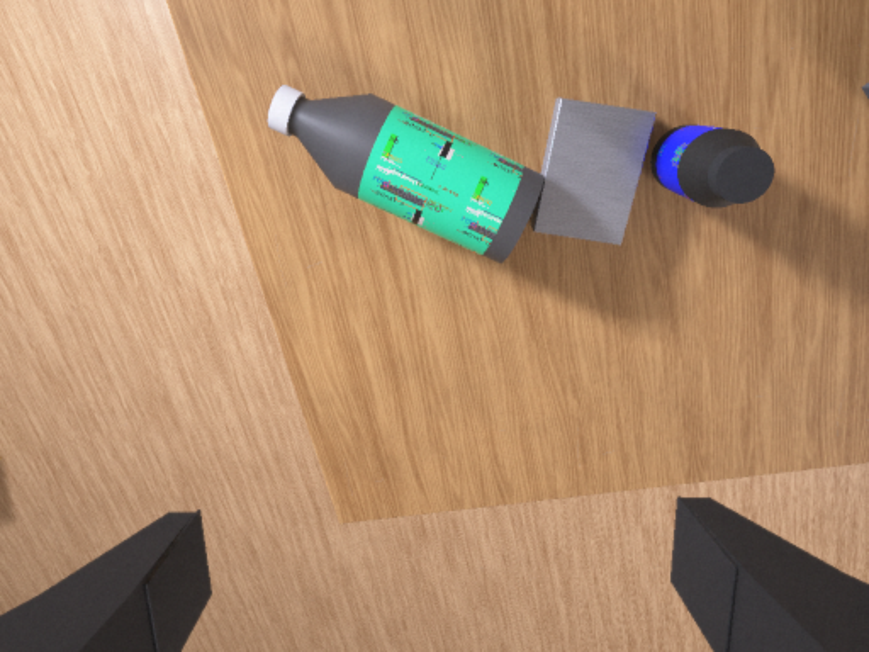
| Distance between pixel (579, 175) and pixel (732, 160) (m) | 0.102 |
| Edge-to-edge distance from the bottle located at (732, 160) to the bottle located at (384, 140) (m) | 0.079 |
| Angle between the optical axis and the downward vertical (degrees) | 22 |
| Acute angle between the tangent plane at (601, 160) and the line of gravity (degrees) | 90 |
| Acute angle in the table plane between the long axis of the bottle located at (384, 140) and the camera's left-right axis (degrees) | 24 |
